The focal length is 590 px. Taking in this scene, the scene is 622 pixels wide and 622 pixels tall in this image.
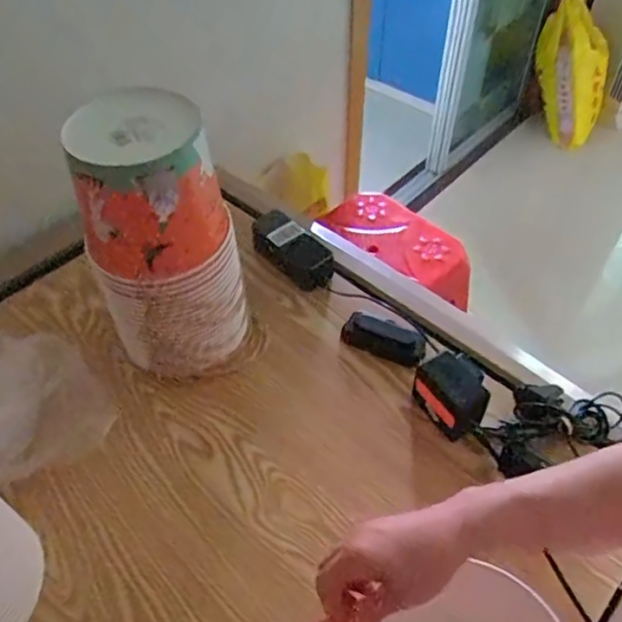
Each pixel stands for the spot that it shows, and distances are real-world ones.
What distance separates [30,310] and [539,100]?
6.616 ft

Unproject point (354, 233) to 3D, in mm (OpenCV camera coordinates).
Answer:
(87, -153, 1160)

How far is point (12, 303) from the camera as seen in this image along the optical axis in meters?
0.801

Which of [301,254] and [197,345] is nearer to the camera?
[197,345]

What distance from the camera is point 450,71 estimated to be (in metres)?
2.064

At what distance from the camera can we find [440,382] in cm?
66.1

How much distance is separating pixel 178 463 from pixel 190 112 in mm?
379

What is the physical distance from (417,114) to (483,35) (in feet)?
1.388

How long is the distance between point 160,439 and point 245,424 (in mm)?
99

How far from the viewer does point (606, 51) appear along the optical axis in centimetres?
195.1

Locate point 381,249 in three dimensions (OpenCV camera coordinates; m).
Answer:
(0.137, -0.120, 1.136)

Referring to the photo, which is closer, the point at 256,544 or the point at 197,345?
the point at 256,544

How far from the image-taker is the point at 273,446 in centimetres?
68.2

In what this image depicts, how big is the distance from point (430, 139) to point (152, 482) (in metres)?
2.017

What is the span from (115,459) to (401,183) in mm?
2087

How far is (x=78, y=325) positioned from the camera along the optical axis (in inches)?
31.06

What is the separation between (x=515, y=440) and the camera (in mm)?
642

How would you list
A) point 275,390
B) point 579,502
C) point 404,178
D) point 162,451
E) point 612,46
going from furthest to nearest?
point 404,178 > point 612,46 > point 275,390 > point 162,451 > point 579,502

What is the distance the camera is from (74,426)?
26.50 inches

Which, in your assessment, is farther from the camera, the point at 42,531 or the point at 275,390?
the point at 275,390

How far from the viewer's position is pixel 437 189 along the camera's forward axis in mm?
2406

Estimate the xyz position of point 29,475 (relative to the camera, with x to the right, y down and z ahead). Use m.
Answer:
(-0.304, 0.177, 0.632)

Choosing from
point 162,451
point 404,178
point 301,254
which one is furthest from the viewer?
point 404,178
